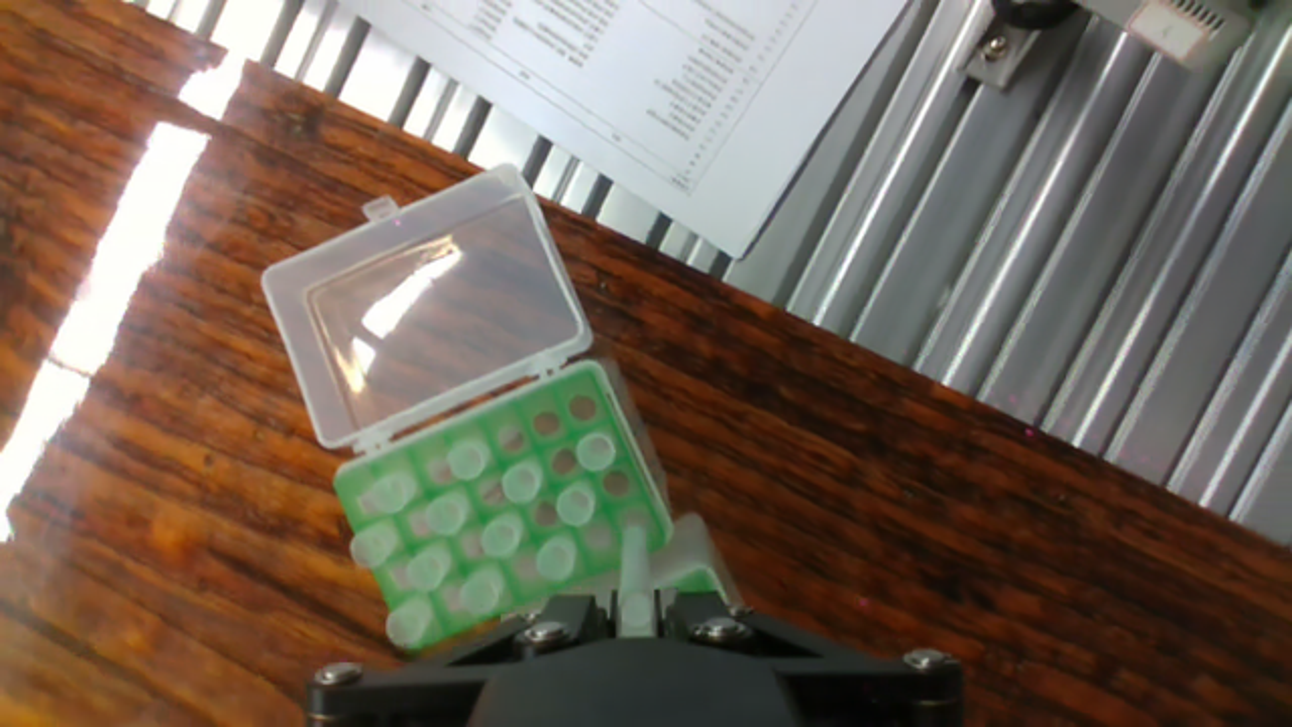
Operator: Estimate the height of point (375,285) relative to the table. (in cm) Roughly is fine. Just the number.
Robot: 7
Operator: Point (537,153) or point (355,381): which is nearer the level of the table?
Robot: point (537,153)
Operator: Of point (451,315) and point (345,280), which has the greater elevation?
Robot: point (345,280)
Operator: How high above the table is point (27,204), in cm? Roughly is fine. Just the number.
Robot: 0
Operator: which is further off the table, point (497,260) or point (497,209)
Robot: point (497,209)
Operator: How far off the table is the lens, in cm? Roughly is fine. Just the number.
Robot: 51
